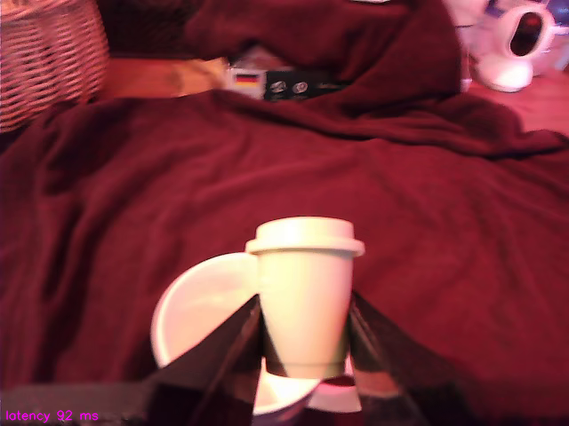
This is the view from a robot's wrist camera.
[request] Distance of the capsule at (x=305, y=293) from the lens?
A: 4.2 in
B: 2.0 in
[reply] A: 4.2 in
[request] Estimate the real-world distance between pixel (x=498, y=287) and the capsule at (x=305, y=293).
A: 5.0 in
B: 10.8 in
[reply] B: 10.8 in
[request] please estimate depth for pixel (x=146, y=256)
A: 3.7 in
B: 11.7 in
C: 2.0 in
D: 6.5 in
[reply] B: 11.7 in
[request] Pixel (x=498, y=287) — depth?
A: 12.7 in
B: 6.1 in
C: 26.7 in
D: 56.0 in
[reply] A: 12.7 in
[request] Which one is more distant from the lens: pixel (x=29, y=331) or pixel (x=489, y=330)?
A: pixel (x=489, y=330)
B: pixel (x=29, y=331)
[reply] A: pixel (x=489, y=330)
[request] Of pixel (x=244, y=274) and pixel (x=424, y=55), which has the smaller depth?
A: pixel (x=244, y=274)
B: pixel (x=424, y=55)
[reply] A: pixel (x=244, y=274)
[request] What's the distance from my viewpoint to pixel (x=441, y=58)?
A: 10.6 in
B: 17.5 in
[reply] B: 17.5 in
